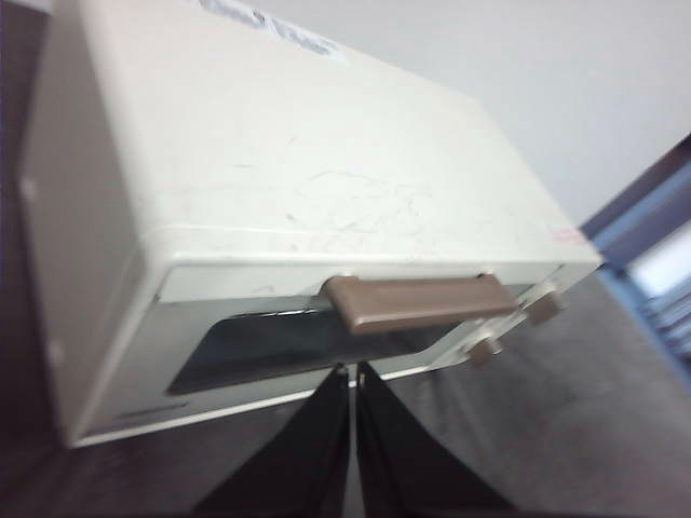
Input: the camera and the beige handle at (x=417, y=302) less than 50 centimetres apart?
Output: yep
Input: Measure how far the oven at (x=280, y=163) and the beige handle at (x=417, y=302) are from each other. I need it in cm. Leave out the unit.
Output: 9.6
Input: What's the distance to point (x=511, y=260) from the camera position, in cm? Leave out the unit.
Output: 30.9
Input: Can you measure point (x=374, y=428) to point (x=310, y=202), in cm? Leave out the unit.
Output: 15.3
Input: How far does point (x=444, y=58) sit from point (x=511, y=260), in cm? Leave out the unit.
Output: 53.6
Input: Range to the oven at (x=280, y=163), in cm? Leave out the unit.
Output: 23.2
